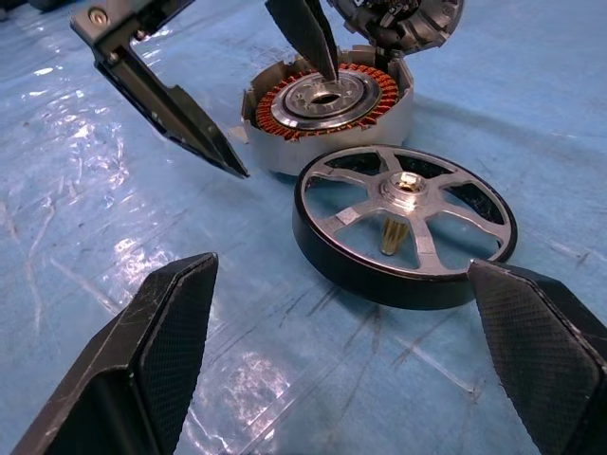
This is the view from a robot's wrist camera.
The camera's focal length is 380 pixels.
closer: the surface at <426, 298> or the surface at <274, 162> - the surface at <426, 298>
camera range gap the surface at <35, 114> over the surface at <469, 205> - 7 inches
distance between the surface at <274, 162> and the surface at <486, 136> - 5 inches
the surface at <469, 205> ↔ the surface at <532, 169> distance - 2 inches
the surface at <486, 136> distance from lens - 8 inches
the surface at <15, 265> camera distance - 8 inches
